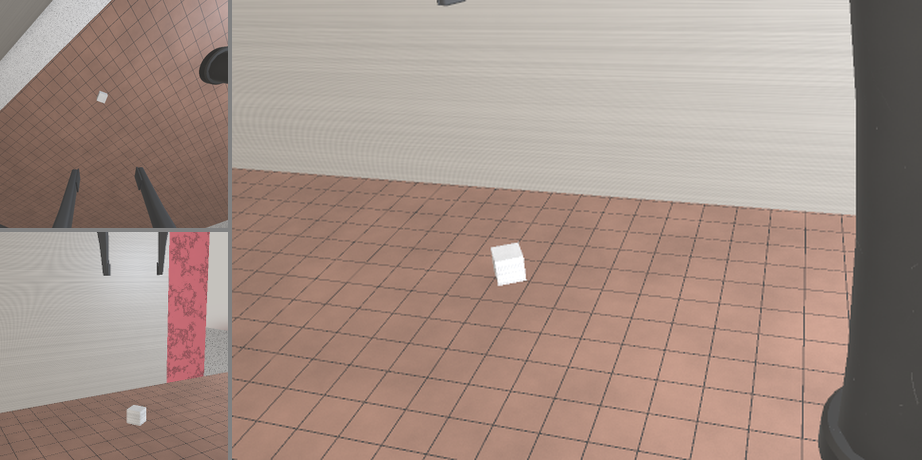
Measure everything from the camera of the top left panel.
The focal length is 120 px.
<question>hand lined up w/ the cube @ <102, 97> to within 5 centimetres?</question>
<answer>yes</answer>
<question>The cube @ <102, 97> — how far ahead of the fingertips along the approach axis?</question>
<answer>206 millimetres from the fingertips.</answer>
